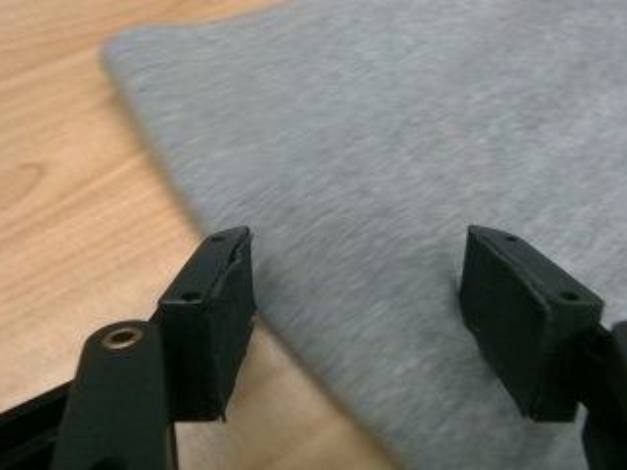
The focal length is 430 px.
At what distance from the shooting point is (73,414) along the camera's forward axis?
5.1cm

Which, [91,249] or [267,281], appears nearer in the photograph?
[267,281]

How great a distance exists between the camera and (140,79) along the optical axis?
0.429 ft

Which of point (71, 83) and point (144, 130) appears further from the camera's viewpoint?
point (71, 83)

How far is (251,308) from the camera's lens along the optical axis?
3.49 inches

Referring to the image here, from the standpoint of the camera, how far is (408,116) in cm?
12.4

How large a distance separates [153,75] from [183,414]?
4.14 inches

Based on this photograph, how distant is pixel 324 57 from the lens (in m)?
0.141

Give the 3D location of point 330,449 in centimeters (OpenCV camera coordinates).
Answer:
(0.4, 4.7, 9.3)

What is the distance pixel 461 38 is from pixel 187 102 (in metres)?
0.098

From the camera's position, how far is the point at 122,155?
137 millimetres

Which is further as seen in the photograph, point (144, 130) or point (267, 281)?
point (144, 130)

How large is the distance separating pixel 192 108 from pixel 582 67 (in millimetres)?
130

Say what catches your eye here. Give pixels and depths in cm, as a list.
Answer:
- grey cloth (449,126): 12.2 cm

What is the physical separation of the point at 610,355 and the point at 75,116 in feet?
0.533

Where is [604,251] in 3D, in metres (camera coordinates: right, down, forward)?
(0.068, 0.004, 0.098)

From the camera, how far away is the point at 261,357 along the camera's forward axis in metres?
0.096

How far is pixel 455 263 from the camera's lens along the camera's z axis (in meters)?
0.097
